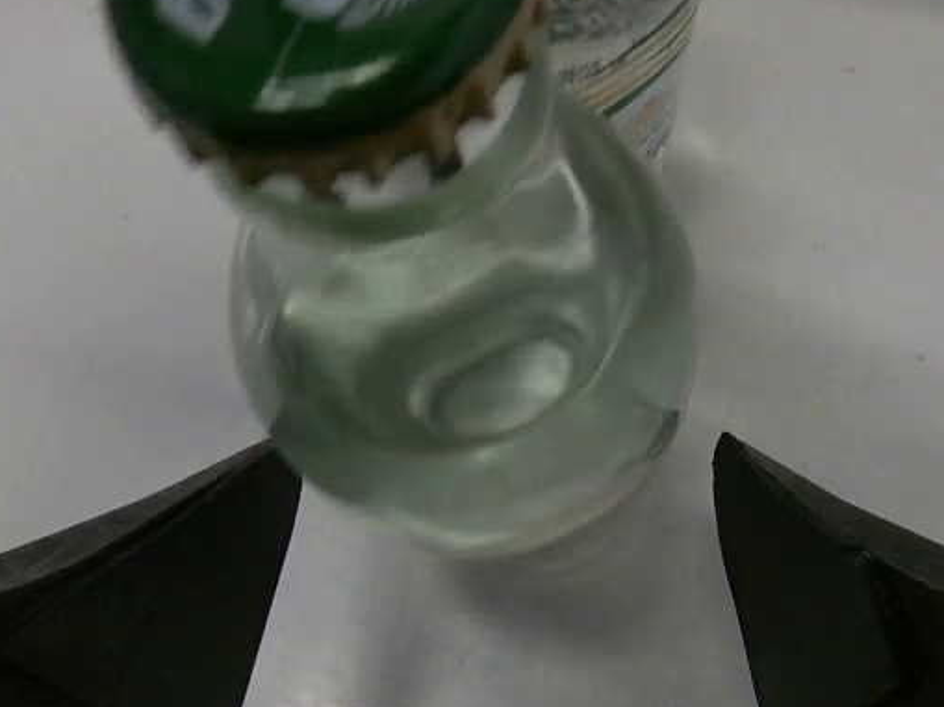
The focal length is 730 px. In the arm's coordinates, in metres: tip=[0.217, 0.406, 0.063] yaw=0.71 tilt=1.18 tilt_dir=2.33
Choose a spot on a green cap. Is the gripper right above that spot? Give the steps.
Green cap: pixel (273, 38)
Where the gripper would land: (530, 493)
Error right in the picture ≈ -0.002 m
Error up in the picture ≈ 0.013 m
Picture right, in the arm's axes = (cos(yaw), sin(yaw)) = (cos(0.71), sin(0.71)) = (0.758, 0.652)
Picture up, in the arm's axes = (-sin(yaw), cos(yaw)) = (-0.652, 0.758)
Move = error right × picture right + error up × picture up = -0.002 × (0.758, 0.652) + 0.013 × (-0.652, 0.758) = (-0.010, 0.009) m
Target = tip + move = (0.217, 0.406) + (-0.010, 0.009) = (0.207, 0.415) m
Length of the move = √((-0.010)² + 0.009²) = 0.013 m
Lined up (within 0.02 m)? 0.013 < 0.02, so yes
